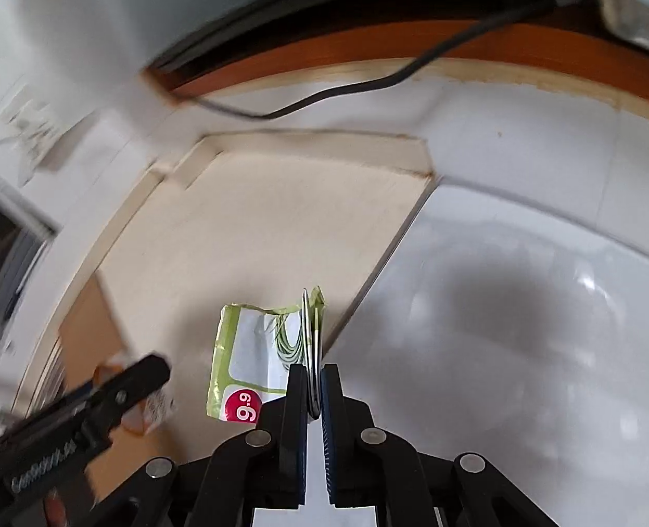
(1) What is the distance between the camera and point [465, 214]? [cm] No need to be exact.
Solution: 23 cm
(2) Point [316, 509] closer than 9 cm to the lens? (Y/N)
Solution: N
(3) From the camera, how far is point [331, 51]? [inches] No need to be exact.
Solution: 8 in
